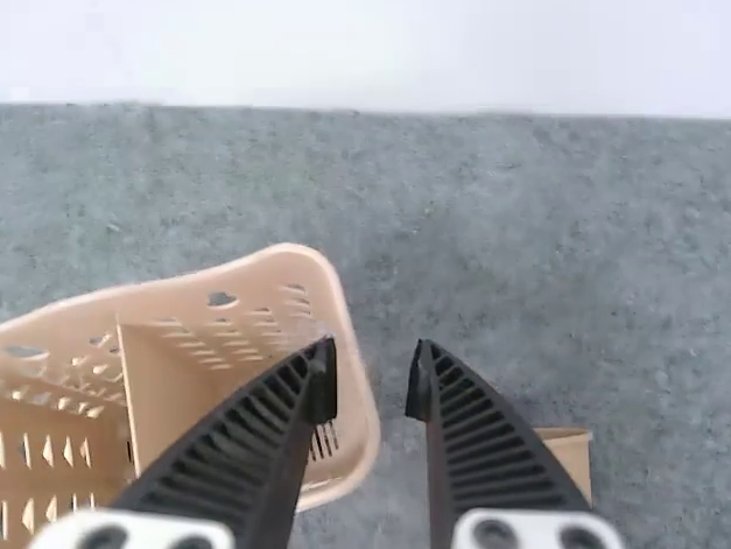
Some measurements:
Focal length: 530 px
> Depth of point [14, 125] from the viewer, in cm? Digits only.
38.8
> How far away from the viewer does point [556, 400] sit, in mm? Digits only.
306
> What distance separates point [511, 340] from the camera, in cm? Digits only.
31.9
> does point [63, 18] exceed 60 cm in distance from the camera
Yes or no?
No
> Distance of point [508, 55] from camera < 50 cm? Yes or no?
Yes
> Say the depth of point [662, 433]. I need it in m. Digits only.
0.297
